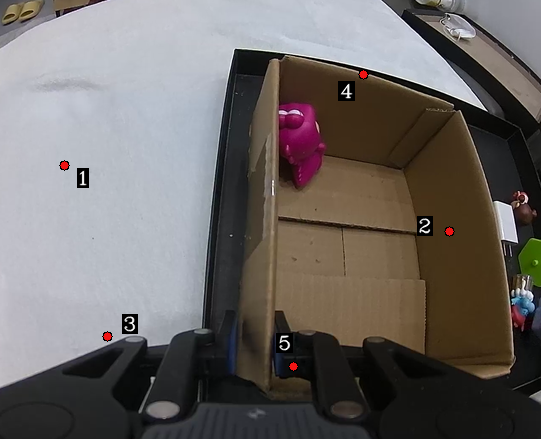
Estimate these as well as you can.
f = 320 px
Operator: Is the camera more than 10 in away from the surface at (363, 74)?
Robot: No
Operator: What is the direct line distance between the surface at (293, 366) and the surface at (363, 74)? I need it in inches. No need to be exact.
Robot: Roughly 7 in.
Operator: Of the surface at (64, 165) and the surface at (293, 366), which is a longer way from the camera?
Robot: That's the surface at (64, 165).
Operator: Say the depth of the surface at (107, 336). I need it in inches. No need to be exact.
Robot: 7 in from the camera.
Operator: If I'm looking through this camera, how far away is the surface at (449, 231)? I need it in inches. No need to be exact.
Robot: About 8 in from the camera.
